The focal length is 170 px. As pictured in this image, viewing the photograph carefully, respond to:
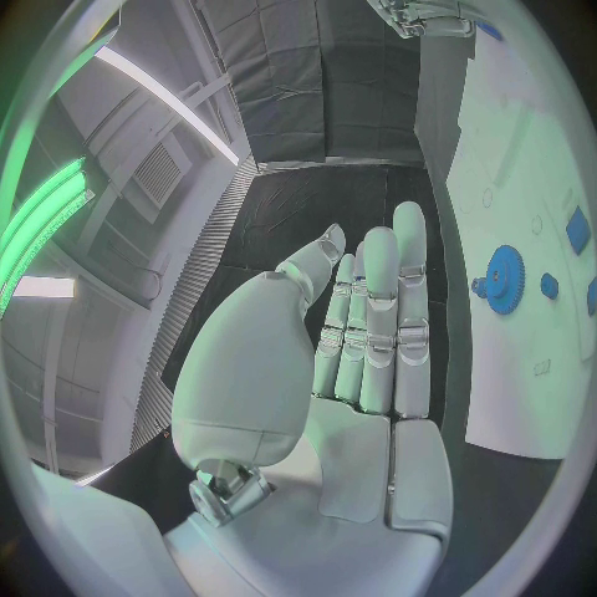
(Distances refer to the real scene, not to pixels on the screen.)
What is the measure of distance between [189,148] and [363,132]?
6.579 ft

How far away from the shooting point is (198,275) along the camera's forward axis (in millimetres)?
1069

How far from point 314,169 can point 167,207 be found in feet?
5.06

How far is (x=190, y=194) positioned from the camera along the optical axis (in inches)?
59.24

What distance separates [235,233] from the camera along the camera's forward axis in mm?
1105

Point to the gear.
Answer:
[503, 275]

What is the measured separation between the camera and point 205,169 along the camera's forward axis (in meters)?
1.66

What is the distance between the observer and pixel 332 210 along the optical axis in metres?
0.92

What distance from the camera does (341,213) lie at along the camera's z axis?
88.8 centimetres

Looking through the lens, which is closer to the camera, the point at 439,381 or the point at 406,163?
the point at 439,381

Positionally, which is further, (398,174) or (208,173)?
(208,173)

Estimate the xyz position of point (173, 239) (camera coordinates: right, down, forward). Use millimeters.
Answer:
(-1232, -462, 1313)

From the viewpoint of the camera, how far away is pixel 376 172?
92.8cm

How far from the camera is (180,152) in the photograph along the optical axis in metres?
1.31

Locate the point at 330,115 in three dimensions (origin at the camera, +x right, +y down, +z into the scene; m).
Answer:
(0.183, -0.947, 0.832)

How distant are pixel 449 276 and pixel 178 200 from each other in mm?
2205

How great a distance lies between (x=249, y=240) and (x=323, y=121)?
0.80 m
